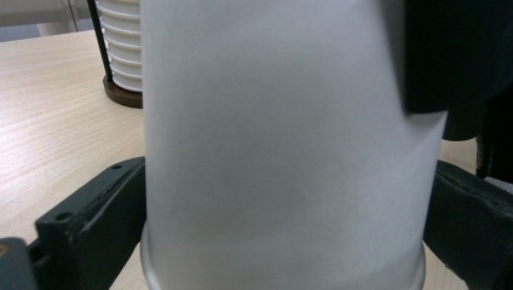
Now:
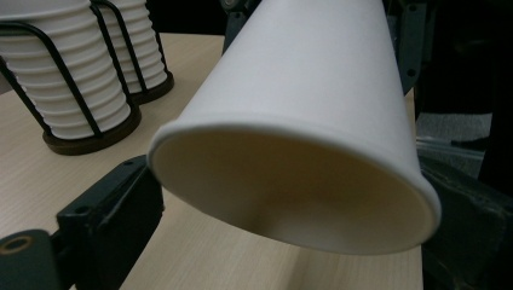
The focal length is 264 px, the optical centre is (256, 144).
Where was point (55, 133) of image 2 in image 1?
[115, 80]
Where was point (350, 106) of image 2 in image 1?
out of view
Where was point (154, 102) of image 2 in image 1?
hidden
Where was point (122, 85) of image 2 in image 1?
hidden
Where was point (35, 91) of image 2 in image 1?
[113, 34]
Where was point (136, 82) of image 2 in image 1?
hidden
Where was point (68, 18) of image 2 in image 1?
out of view
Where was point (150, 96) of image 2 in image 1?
hidden
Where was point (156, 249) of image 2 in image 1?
hidden
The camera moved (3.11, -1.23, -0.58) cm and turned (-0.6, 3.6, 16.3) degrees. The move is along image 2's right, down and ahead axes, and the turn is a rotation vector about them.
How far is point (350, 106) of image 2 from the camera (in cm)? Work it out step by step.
Match in image 1: out of view, so can't triangulate
Depth by eye: about 5.7 cm
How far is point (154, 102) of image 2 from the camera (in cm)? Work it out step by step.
Match in image 1: hidden, so can't triangulate
Depth by eye: about 35.8 cm
